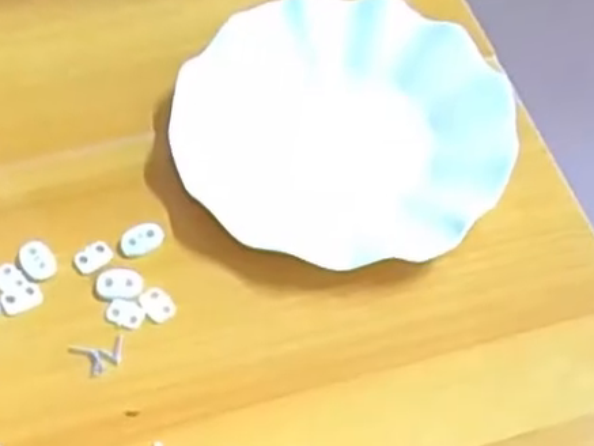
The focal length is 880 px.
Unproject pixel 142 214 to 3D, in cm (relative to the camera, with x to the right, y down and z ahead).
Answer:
(-8.3, -0.5, 47.6)

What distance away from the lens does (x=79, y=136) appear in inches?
20.32

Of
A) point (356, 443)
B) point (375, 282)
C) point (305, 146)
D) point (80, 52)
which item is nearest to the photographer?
point (356, 443)

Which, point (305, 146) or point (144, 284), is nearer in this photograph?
point (144, 284)

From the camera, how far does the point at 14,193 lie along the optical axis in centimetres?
49.0

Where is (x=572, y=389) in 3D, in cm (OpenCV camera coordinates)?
(13.5, 8.1, 42.9)

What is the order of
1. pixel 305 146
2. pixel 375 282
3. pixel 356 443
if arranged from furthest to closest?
1. pixel 305 146
2. pixel 375 282
3. pixel 356 443

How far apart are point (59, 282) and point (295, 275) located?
0.396 feet

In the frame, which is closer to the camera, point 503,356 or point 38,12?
point 503,356

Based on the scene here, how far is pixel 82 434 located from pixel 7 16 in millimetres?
288

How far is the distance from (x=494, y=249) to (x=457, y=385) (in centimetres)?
8.1

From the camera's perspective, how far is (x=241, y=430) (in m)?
0.41

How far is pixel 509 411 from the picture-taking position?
42.2 cm

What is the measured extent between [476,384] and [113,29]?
317mm

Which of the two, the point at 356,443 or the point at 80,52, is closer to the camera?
the point at 356,443

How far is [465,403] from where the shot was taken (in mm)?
424

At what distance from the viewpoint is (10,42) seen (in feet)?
1.82

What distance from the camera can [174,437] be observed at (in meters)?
0.41

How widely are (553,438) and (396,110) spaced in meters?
0.20

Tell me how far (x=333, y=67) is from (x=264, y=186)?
0.10 metres

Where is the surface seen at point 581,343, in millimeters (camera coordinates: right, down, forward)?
(143, 60, 442)

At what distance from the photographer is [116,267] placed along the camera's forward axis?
1.493 ft

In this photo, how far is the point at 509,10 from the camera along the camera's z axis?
5.765ft
